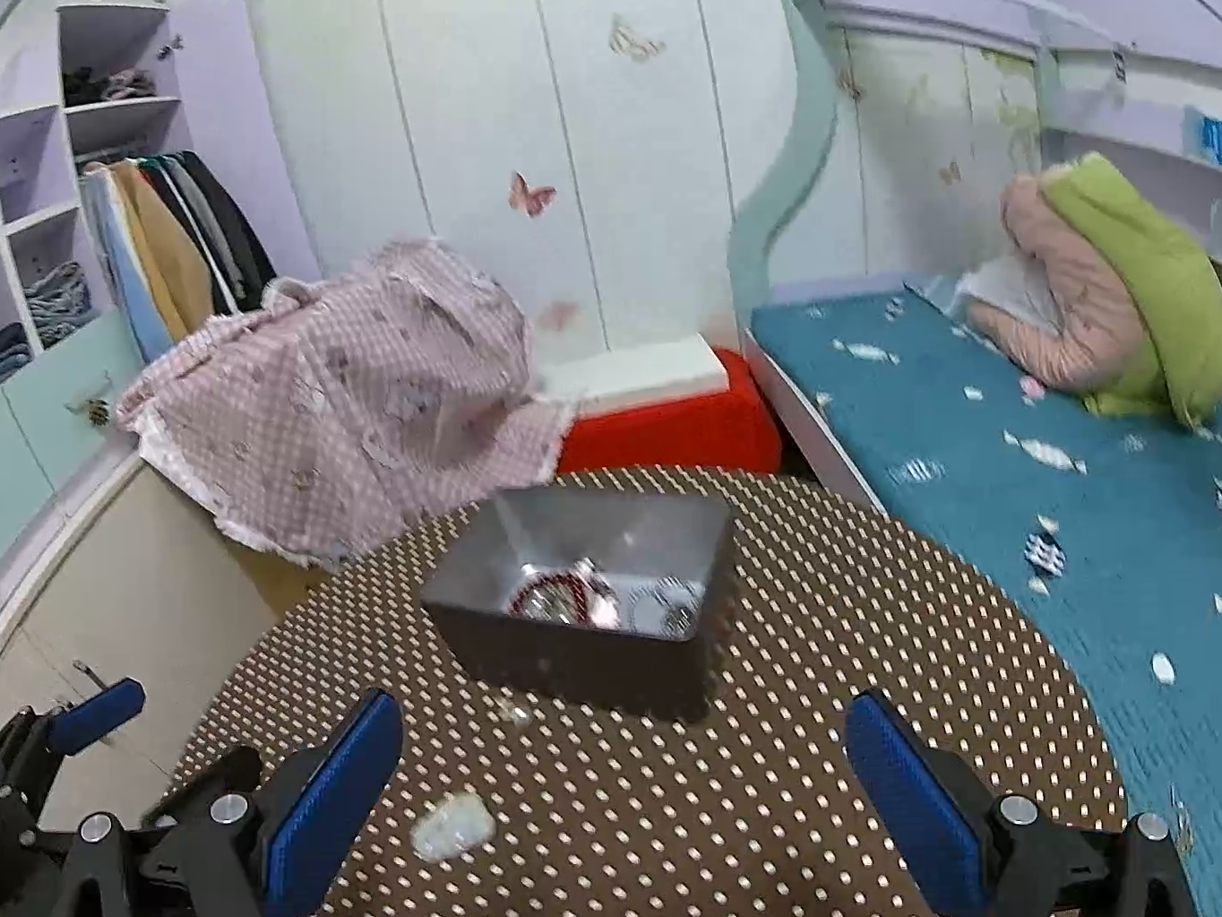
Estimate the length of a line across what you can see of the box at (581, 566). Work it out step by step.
Actual size ≈ 11.3 cm
Opposite edges: (563, 698), (592, 489)
Size in the image = √((592 - 563)² + (698 - 489)²) = 211 px
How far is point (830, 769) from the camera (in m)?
0.221
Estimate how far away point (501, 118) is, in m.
1.063
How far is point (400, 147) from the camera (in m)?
1.070
